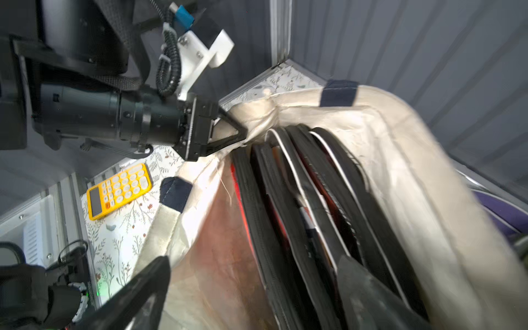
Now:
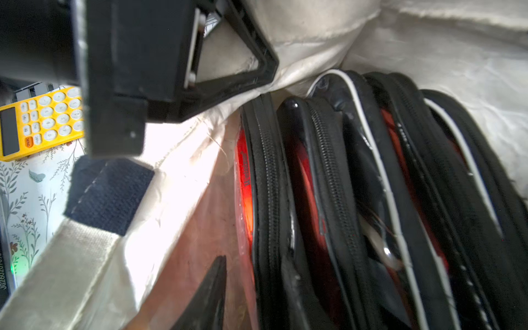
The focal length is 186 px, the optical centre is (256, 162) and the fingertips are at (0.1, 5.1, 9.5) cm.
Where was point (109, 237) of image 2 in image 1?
[176, 213]
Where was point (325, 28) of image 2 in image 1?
[259, 114]
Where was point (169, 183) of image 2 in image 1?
[199, 191]
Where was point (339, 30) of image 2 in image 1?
[265, 114]
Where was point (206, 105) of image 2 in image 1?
[216, 149]
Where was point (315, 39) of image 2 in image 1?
[257, 118]
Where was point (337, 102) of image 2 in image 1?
[272, 141]
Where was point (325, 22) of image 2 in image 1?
[259, 112]
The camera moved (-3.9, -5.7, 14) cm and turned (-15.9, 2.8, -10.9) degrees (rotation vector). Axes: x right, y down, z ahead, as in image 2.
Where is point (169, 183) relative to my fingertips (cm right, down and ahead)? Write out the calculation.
In image 1: (199, 191)
Lens distortion: small, but non-square pixels can throw off triangulation
Estimated depth ≈ 12.1 cm
Right of the camera = (x - centre x) * depth / focal length = (169 - 256) * 12.1 / 186 = -5.7 cm
Down from the camera = (y - centre y) * depth / focal length = (183 - 162) * 12.1 / 186 = 1.4 cm
From the fingertips = (right, down, depth) - fingertips = (-5.7, 1.4, 12.1) - (0.1, 5.1, 9.5) = (-5.8, -3.7, 2.6) cm
Between the fingers? no
